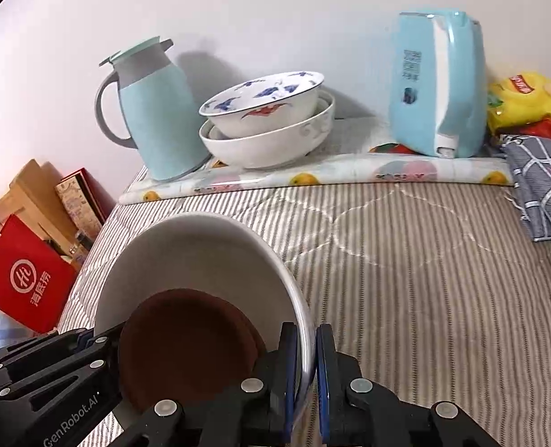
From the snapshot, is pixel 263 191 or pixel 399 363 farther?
pixel 263 191

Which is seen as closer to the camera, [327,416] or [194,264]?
[327,416]

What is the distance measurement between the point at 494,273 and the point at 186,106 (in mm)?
467

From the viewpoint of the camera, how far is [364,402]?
62 mm

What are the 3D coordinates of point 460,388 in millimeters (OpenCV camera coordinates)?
(142, 125, 151)

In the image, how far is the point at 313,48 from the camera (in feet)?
1.27

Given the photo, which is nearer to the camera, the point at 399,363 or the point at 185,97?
the point at 399,363

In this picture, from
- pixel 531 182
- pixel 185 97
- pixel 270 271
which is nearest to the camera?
pixel 270 271

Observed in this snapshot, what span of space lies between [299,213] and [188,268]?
7.63 inches

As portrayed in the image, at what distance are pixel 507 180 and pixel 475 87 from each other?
0.14 m

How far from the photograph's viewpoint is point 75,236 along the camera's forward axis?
1.954 ft

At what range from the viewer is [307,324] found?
0.09 m

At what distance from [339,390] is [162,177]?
0.45m

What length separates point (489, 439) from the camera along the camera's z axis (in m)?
0.04

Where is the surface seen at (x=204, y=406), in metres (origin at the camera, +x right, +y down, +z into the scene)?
(-0.023, 0.054, 0.068)

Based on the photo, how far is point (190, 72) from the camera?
1.458 feet

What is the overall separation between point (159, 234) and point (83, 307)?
0.31 meters

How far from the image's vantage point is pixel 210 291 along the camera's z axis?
0.15m

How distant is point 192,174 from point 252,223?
16.9cm

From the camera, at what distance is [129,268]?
137 mm

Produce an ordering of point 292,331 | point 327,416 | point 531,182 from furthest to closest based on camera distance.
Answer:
1. point 531,182
2. point 292,331
3. point 327,416

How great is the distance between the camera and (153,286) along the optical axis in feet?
0.48

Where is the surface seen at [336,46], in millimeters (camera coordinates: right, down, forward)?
(88, -293, 379)
